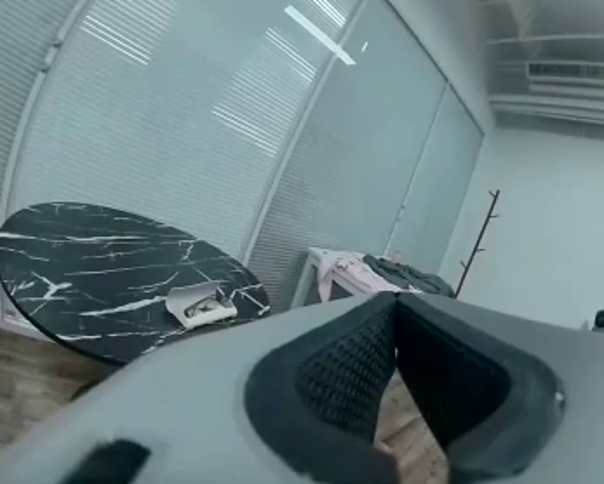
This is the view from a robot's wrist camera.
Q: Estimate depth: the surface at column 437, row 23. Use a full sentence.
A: Along the camera's viewing axis, the surface at column 437, row 23 is 134.2 centimeters out.
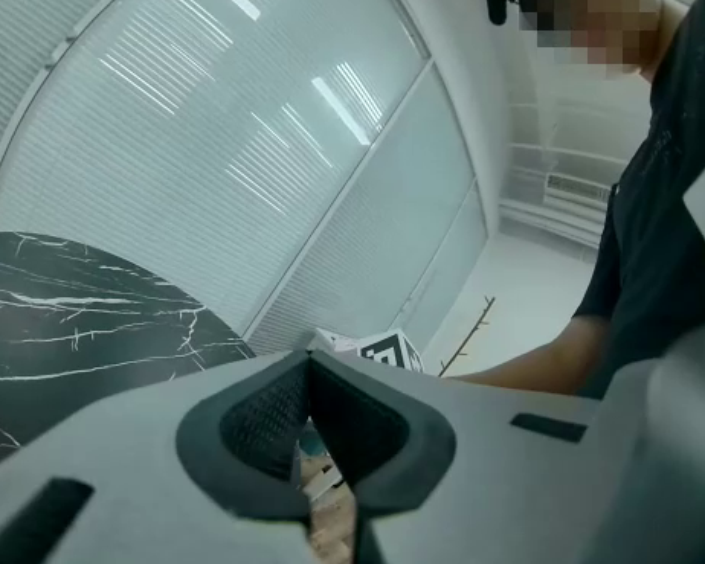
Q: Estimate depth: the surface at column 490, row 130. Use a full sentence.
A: Along the camera's viewing axis, the surface at column 490, row 130 is 165.2 centimeters out.
